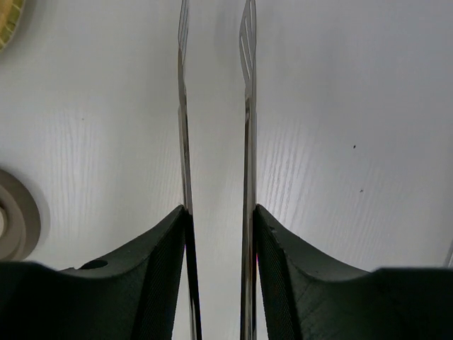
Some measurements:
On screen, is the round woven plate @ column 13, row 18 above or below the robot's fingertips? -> Above
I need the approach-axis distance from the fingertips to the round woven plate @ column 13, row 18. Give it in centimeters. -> 16.9 centimeters
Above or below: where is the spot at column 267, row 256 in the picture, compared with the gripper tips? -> Below
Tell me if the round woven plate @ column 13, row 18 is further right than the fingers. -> No
